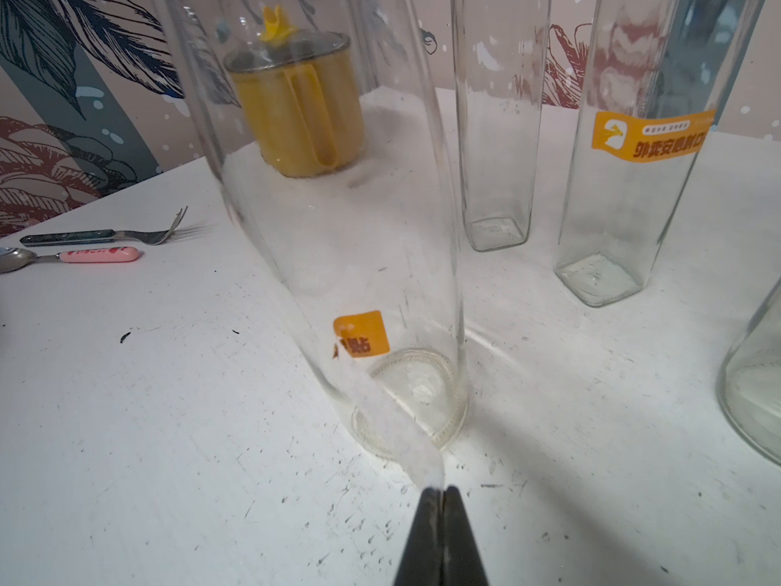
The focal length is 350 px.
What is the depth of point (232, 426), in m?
0.219
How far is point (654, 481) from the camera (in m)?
0.176
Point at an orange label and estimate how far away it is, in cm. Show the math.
Position in the image: (640, 140)
Edges: (592, 137), (706, 136)
Size in the image = √((706 - 592)² + (137 - 136)²) = 114 px
Real size ≈ 5.8 cm
Depth = focal length · real size / size in the image = 350 · 5.8 / 114 = 17.8 cm
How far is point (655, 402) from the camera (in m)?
0.204
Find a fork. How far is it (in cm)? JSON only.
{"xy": [107, 235], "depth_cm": 38.4}
